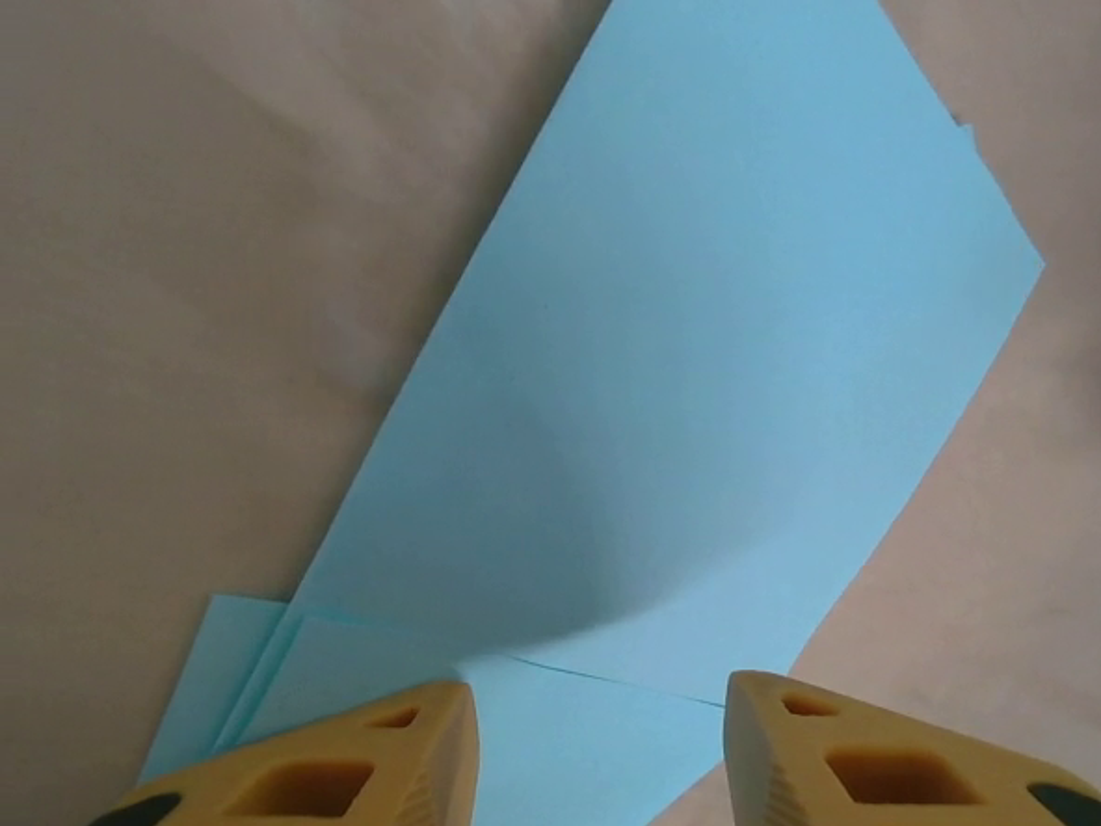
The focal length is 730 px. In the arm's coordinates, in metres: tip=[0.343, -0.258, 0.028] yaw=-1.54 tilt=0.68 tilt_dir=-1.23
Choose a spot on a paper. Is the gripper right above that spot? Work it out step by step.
Paper: at (584, 758)
Spot straight below the gripper: (544, 667)
Error right in the picture ≈ 0.008 m
Error up in the picture ≈ -0.020 m
Picture right, in the arm's axes = (cos(yaw), sin(yaw)) = (cos(-1.54), sin(-1.54)) = (0.031, -1.000)
Picture up, in the arm's axes = (-sin(yaw), cos(yaw)) = (1.000, 0.031)
Move = error right × picture right + error up × picture up = 0.008 × (0.031, -1.000) + (-0.020) × (1.000, 0.031) = (-0.020, -0.009) m
Goal = tip + move = (0.343, -0.258) + (-0.020, -0.009) = (0.323, -0.267) m
Distance to move = √((-0.020)² + (-0.009)²) = 0.022 m
Lined up (within 0.02 m)? 0.022 ≥ 0.02, so no
